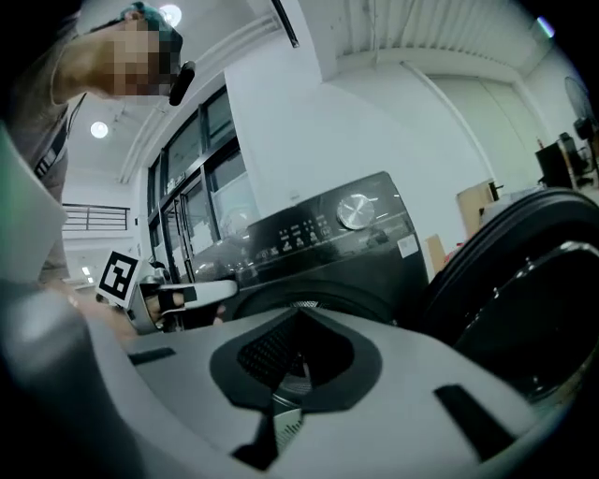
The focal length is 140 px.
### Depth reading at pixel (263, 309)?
307 mm

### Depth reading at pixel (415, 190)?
892 mm

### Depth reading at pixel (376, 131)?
945 mm

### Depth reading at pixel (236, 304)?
313 mm

